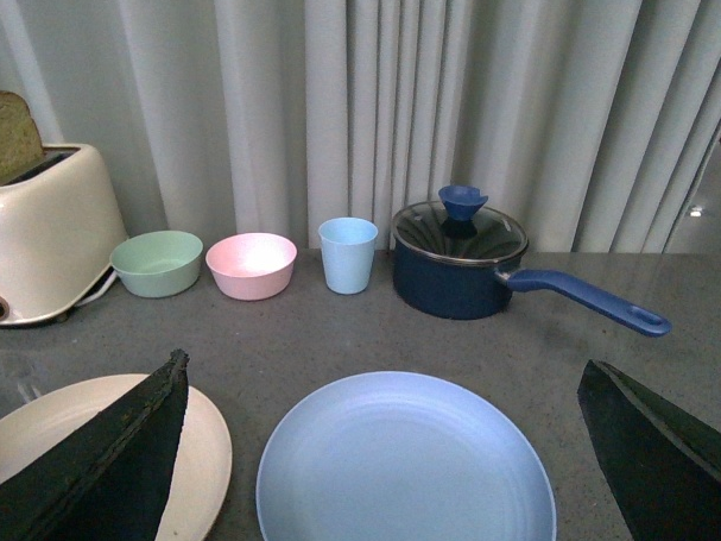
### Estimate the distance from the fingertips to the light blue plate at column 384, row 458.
32.9 cm

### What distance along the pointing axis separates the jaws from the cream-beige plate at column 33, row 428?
20.1 cm

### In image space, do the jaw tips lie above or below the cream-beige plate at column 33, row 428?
above

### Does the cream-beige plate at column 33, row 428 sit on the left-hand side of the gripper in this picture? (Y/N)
Y

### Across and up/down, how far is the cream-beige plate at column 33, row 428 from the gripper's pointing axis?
left by 27.2 cm, then down by 25.0 cm

